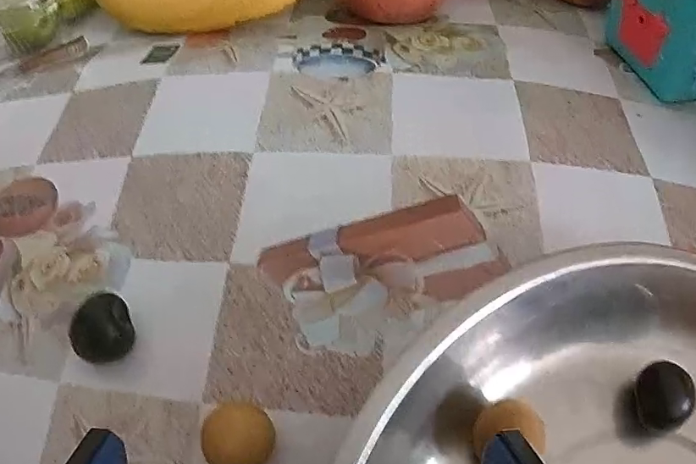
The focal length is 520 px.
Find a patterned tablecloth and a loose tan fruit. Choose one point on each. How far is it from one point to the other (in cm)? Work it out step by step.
Patterned tablecloth: at (346, 122), depth ≈ 24.9 cm
Loose tan fruit: at (238, 439), depth ≈ 16.4 cm
Gap in the image plane ≈ 14.1 cm
Depth gap = 24.9 - 16.4 = 8.5 cm
Total distance = sqrt(gap in the image plane^2 + depth gap^2) = sqrt(14.1^2 + 8.5^2) = 16.5 cm
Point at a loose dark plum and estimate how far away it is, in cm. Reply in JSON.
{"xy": [102, 329], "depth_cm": 19.2}
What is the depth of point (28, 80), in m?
0.315
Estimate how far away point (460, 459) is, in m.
0.168
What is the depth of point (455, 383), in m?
0.166
